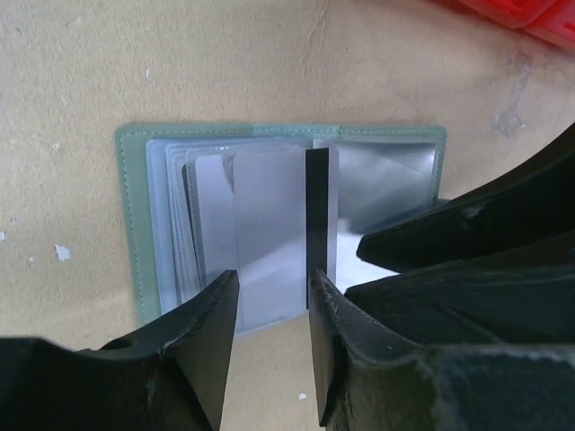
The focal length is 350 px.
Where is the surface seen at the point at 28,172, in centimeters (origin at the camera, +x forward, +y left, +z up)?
(13.1, 10.0, 1.7)

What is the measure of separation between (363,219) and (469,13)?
0.441ft

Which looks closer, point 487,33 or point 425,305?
point 425,305

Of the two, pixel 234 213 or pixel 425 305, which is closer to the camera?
pixel 425 305

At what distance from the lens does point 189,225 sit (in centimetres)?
14.8

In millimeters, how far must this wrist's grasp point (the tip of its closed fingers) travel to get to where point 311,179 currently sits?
51

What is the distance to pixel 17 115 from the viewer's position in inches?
4.93

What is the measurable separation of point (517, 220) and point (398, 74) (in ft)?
0.324

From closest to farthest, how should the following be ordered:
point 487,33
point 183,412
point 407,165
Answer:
point 183,412, point 407,165, point 487,33

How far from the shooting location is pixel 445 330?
113 millimetres

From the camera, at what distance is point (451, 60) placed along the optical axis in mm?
201

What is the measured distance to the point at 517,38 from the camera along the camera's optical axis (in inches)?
8.57

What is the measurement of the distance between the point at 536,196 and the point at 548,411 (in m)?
0.128

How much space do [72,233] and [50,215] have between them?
1.0cm

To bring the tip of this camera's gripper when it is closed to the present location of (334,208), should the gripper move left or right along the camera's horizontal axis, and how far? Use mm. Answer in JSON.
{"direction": "right", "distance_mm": 30}

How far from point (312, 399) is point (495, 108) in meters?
0.227

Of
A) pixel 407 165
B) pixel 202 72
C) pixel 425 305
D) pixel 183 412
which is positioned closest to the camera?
pixel 183 412

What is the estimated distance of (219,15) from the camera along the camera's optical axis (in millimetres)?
144

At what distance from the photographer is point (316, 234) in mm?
177

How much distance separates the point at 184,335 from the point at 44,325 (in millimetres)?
110

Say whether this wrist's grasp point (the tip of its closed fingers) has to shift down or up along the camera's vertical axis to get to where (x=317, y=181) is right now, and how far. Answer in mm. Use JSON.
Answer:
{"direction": "up", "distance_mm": 43}

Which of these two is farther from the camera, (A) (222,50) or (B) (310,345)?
(B) (310,345)

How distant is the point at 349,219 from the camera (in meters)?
0.181

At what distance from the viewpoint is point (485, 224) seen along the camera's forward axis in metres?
0.143

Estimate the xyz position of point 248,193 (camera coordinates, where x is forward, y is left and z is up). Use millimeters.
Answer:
(155, 19, 11)

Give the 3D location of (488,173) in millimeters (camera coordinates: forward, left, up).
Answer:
(241, -137, 31)

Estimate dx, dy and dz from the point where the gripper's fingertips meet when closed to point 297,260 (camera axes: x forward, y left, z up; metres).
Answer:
(0.029, -0.011, 0.004)
